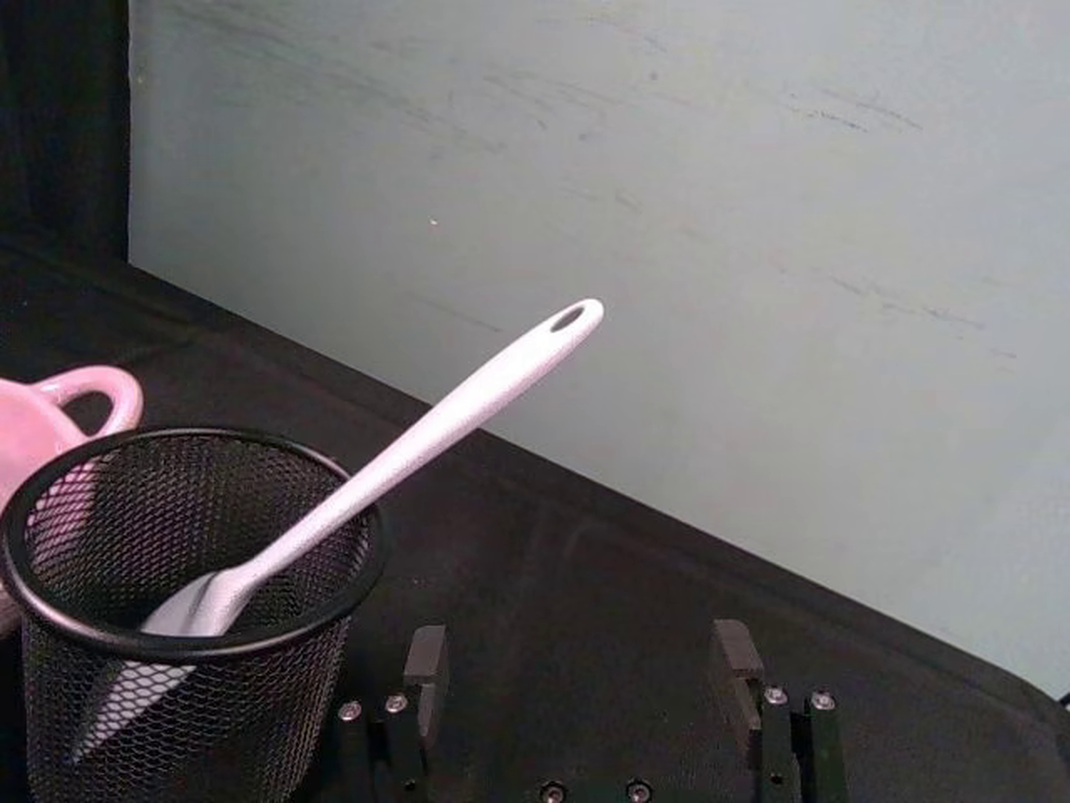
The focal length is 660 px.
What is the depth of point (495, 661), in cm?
29.9
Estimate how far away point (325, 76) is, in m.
0.713
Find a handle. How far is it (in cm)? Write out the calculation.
Location: (522, 363)
Opposite edges: (251, 577), (599, 303)
Apparent size = sqrt((599 - 251)^2 + (577 - 303)^2) = 443 px
Real size: about 13.6 cm
Depth = focal length * real size / apparent size = 660 * 13.6 / 443 = 20.3 cm
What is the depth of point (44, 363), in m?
0.374
